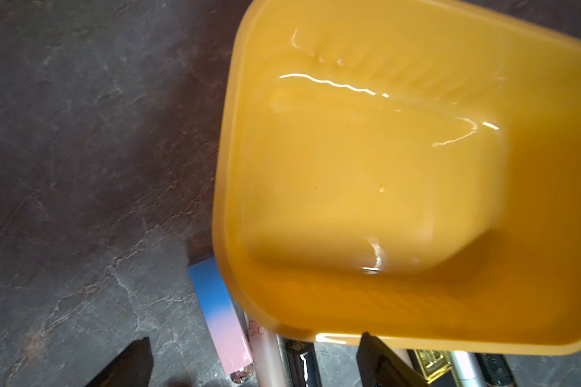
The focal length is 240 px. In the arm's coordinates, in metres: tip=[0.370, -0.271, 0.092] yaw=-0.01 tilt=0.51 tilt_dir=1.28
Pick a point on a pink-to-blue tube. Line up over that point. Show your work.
Pink-to-blue tube: at (220, 316)
Going straight down, the gripper lands at: (238, 290)
Error right in the image ≈ -0.012 m
Error up in the image ≈ -0.009 m
Image right, in the arm's axes = (cos(yaw), sin(yaw)) = (cos(-0.01), sin(-0.01)) = (1.000, -0.010)
Image up, in the arm's axes = (-sin(yaw), cos(yaw)) = (0.010, 1.000)
Move = error right * image right + error up * image up = -0.012 * (1.000, -0.010) + (-0.009) * (0.010, 1.000) = (-0.012, -0.009) m
Target = tip + move = (0.370, -0.271) + (-0.012, -0.009) = (0.358, -0.280) m
Distance to move = sqrt((-0.012)^2 + (-0.009)^2) = 0.015 m
Lined up already (within 0.02 m)? 0.015 < 0.02, so yes
